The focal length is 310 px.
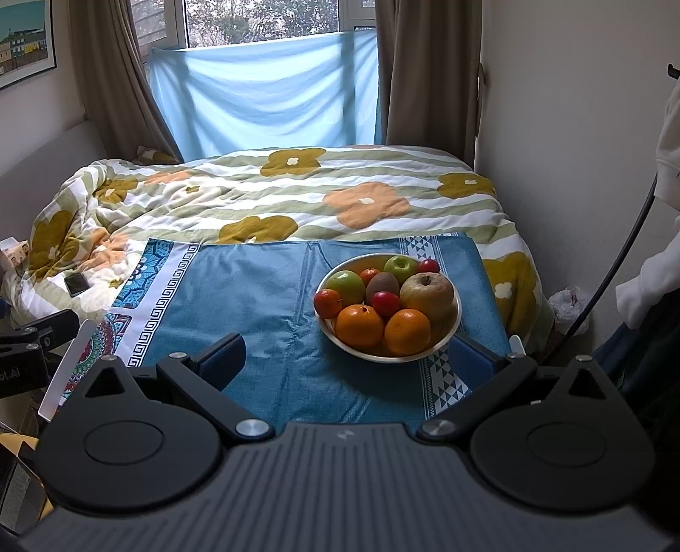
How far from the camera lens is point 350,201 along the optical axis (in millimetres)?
1052

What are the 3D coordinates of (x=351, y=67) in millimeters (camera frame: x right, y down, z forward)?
(39, -1018, 1448)

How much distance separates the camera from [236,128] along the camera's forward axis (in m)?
1.616

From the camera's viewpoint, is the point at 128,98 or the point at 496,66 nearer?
the point at 496,66

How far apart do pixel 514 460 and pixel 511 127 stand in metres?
1.376

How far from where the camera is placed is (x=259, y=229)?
0.957 m

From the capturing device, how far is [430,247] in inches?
21.68

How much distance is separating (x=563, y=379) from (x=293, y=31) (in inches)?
70.01

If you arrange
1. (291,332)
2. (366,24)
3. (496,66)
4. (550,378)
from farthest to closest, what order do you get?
1. (366,24)
2. (496,66)
3. (291,332)
4. (550,378)

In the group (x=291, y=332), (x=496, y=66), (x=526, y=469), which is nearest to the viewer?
(x=526, y=469)

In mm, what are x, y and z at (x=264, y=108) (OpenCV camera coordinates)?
(-437, -833, 1562)

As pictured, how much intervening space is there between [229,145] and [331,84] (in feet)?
2.226

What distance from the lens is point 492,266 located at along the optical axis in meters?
0.762

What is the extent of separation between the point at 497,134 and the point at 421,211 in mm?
634

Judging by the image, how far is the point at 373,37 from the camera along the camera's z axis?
1341 mm

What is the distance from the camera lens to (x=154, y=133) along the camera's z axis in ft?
4.948

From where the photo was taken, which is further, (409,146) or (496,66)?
(409,146)

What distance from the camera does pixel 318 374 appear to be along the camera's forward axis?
36.8 cm

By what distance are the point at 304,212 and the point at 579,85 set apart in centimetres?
97.6

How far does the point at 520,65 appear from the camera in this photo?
91.1cm

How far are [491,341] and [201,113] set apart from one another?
1.808m

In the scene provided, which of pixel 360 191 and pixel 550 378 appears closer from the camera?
pixel 550 378

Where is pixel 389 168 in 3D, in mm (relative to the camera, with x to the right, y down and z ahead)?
(185, -372, 1231)
